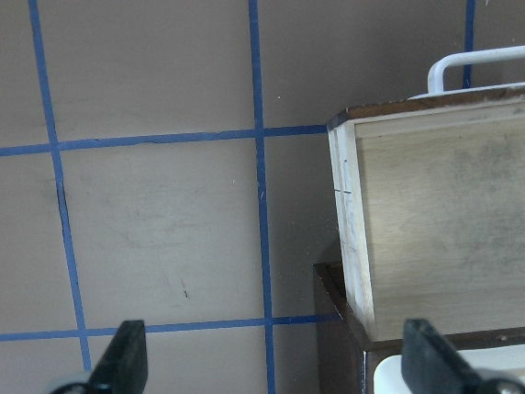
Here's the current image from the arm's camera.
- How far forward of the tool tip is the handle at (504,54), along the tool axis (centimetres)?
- Around 22.7 centimetres forward.
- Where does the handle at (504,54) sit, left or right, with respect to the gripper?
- The handle at (504,54)? right.
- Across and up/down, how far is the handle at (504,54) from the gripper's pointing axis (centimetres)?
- You'd move 19.7 centimetres right and 13.1 centimetres up.
